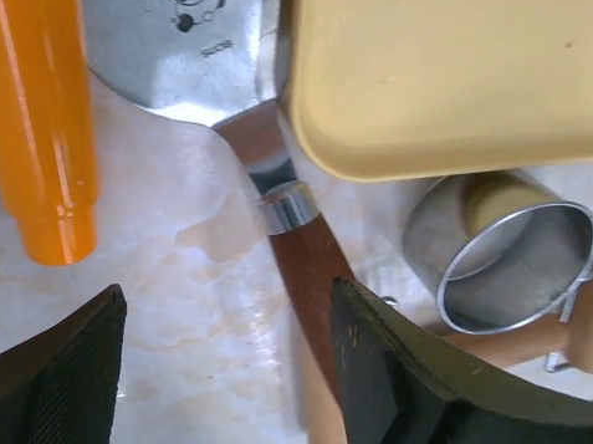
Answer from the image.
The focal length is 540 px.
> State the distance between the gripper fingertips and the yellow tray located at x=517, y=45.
5.6in
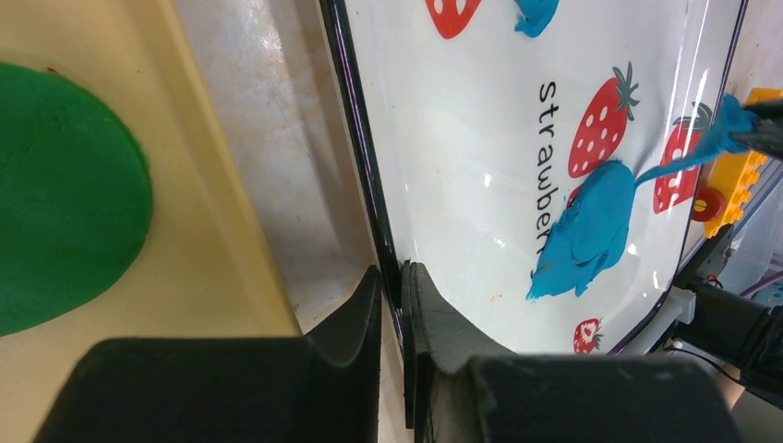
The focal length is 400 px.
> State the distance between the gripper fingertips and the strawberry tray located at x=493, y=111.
3.0in
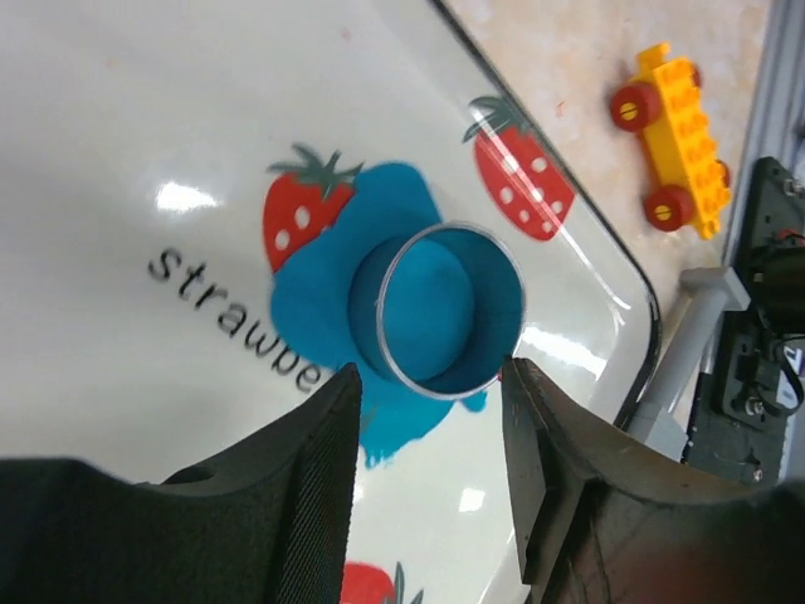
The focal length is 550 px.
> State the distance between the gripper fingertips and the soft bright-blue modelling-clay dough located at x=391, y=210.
4.3in
